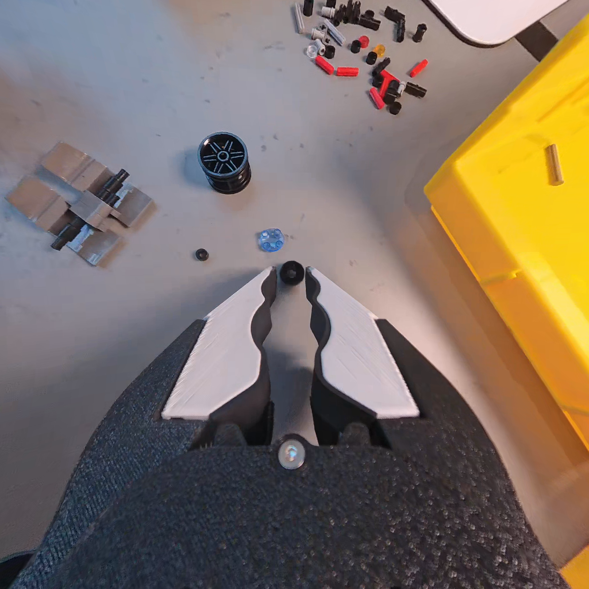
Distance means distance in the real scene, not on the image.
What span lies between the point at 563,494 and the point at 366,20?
34.9 cm

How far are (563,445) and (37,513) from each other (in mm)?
309

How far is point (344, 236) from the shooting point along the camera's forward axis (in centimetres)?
16.8

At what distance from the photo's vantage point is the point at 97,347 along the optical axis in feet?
0.492

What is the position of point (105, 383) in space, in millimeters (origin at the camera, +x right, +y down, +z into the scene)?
(-113, 53, 147)

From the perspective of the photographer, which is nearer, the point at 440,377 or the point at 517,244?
the point at 440,377

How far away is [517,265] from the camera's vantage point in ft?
0.381

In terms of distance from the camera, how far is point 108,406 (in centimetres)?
14.5

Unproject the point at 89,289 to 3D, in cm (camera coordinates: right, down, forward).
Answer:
(-12.9, -0.3, 15.5)

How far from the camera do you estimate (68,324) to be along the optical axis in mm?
151

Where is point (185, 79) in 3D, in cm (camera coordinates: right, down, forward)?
(-7.9, -15.6, 18.0)

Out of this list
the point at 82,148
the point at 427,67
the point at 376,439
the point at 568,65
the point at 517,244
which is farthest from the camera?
the point at 427,67

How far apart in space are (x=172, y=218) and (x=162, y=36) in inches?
5.70

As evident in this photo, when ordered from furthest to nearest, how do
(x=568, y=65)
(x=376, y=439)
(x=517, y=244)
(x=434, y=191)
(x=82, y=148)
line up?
1. (x=82, y=148)
2. (x=434, y=191)
3. (x=517, y=244)
4. (x=568, y=65)
5. (x=376, y=439)

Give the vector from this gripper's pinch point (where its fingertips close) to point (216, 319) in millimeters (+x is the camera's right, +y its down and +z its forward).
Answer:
(-30, 24, -58)

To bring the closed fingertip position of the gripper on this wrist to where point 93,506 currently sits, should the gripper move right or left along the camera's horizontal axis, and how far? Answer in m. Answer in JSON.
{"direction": "left", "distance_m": 0.039}

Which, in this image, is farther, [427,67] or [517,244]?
[427,67]

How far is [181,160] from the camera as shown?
0.171 m

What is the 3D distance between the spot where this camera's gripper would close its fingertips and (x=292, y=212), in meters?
0.045

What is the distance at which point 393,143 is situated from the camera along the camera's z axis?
18.0 cm

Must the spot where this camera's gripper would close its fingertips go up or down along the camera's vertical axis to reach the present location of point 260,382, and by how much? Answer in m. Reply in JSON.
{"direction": "down", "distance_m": 0.040}

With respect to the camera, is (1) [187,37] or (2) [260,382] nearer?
(2) [260,382]

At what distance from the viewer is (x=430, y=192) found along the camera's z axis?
0.470 feet

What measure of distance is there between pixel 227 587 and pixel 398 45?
29.9 centimetres

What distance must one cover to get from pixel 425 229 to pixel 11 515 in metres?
0.298

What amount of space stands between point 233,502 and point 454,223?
0.516 ft

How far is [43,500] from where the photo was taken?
0.137 m
